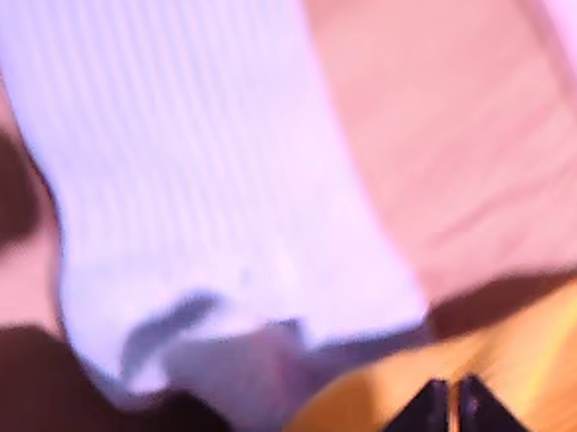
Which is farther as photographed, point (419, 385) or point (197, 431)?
point (197, 431)

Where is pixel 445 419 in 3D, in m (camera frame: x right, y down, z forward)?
(0.020, 0.026, 0.115)

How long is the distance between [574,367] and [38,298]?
11.0cm

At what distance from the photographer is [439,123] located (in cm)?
22.8

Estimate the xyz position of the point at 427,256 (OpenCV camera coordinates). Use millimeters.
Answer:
(34, 10, 217)

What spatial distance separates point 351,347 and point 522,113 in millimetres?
83

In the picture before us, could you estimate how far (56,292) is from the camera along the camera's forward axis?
0.626ft

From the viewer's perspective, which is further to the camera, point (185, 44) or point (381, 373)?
point (185, 44)

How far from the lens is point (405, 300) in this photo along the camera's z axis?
21.1 centimetres

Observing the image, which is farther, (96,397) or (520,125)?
(520,125)

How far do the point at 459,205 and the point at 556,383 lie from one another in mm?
59

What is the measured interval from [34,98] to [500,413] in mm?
128

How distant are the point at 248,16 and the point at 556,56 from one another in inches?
3.48

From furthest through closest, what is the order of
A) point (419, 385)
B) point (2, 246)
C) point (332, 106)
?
point (332, 106) > point (2, 246) > point (419, 385)

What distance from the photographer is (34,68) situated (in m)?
0.202

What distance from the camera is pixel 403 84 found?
22.8 centimetres

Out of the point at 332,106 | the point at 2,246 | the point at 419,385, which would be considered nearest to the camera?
the point at 419,385

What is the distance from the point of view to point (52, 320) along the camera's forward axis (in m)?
0.189

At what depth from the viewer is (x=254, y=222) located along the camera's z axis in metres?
0.203

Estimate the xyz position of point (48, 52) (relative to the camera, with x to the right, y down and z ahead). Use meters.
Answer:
(-0.051, -0.035, 0.204)

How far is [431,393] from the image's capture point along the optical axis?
123mm

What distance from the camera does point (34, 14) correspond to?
0.674 ft

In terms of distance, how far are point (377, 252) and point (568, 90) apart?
0.257 ft
